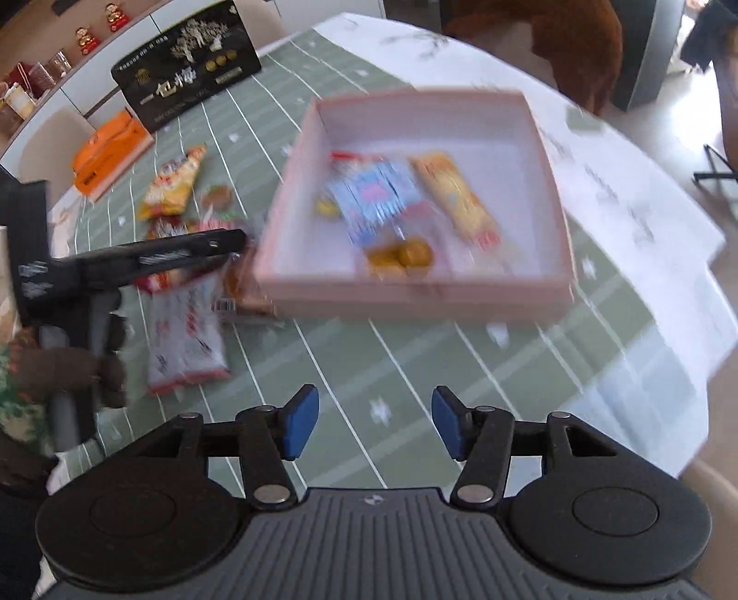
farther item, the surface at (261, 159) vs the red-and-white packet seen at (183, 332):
The surface at (261, 159).
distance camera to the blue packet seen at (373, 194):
268 millimeters.
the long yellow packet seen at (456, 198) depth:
257 millimeters.
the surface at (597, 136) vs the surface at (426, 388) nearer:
The surface at (426, 388).
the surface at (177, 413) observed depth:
254 millimeters.
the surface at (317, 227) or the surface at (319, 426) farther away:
The surface at (317, 227).
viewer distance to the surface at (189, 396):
258 millimeters.
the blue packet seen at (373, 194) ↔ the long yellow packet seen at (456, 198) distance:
67 millimeters.
